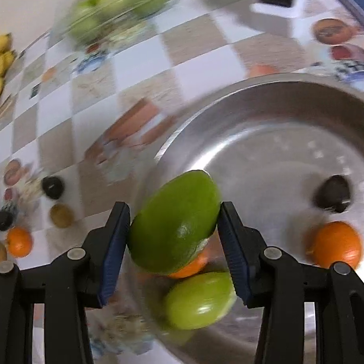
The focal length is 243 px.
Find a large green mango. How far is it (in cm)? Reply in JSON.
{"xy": [174, 227], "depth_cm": 10.0}
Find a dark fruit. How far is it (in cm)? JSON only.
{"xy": [333, 193], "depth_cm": 13.7}
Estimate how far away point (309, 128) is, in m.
0.173
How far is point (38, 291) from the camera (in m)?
0.062
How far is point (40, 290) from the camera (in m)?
0.062
